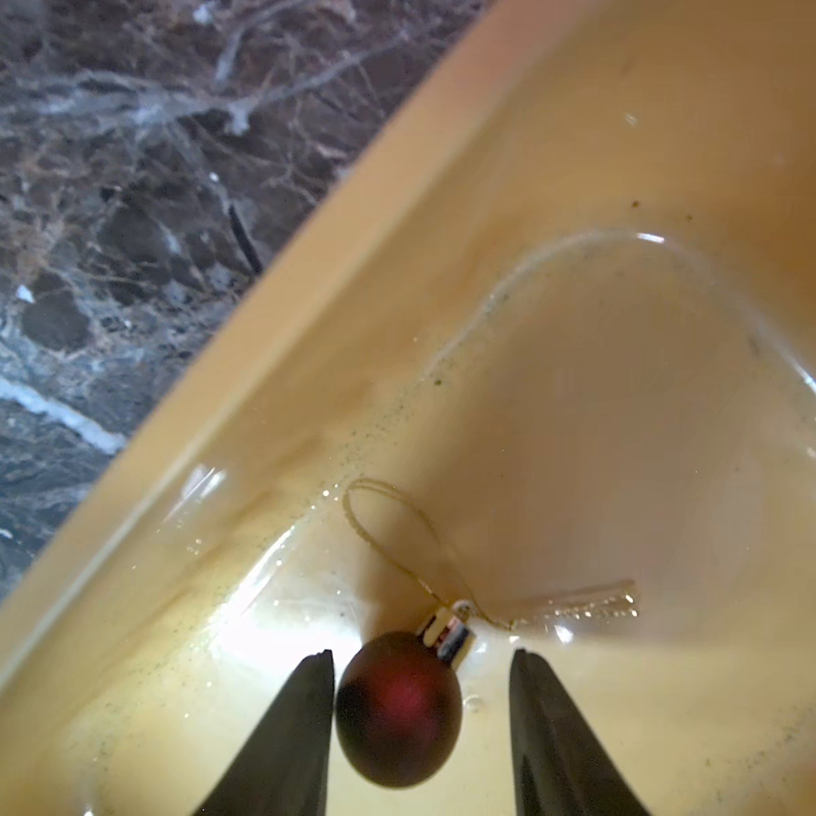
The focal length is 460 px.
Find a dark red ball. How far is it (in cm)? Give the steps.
Pixel: (399, 689)
Endpoints: (347, 667), (447, 757)
Size in pixels = sqrt((447 - 347)^2 + (757 - 667)^2) = 135 px
Actual size ≈ 2.7 cm
Distance = focal length * actual size / size in pixels = 460 * 2.7 / 135 = 9.2 cm
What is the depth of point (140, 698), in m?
0.119
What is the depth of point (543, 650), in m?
0.113
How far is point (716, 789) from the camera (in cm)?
11.7
